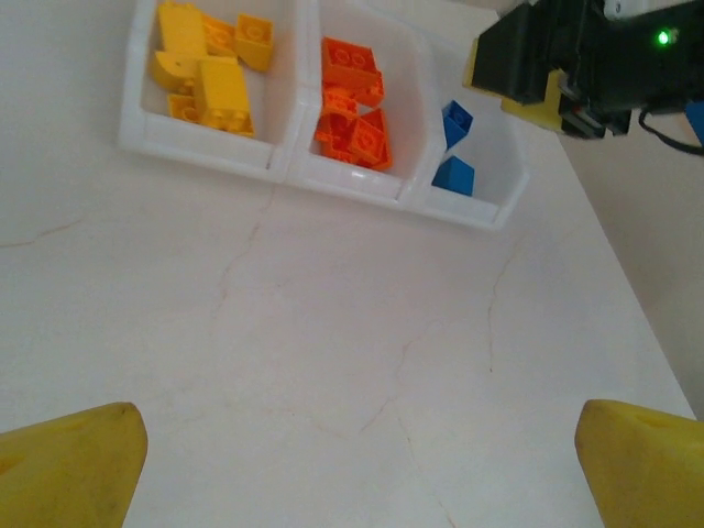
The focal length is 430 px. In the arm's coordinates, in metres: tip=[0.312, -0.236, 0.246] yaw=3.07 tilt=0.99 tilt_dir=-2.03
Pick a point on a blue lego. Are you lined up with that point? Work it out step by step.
Blue lego: pixel (453, 176)
Spot straight below the gripper: (181, 453)
Offset right in the picture ≈ 0.220 m
Offset up in the picture ≈ 0.261 m
Picture right, in the arm's axes = (cos(yaw), sin(yaw)) = (cos(3.07), sin(3.07)) = (-0.997, 0.072)
Picture up, in the arm's axes = (-sin(yaw), cos(yaw)) = (-0.072, -0.997)
Move = offset right * picture right + offset up * picture up = 0.220 * (-0.997, 0.072) + 0.261 * (-0.072, -0.997) = (-0.238, -0.244) m
New position = tip + move = (0.312, -0.236) + (-0.238, -0.244) = (0.074, -0.480) m
Distance to move = sqrt((-0.238)^2 + (-0.244)^2) = 0.341 m
Lined up (within 0.02 m)? 0.341 >= 0.02, so no
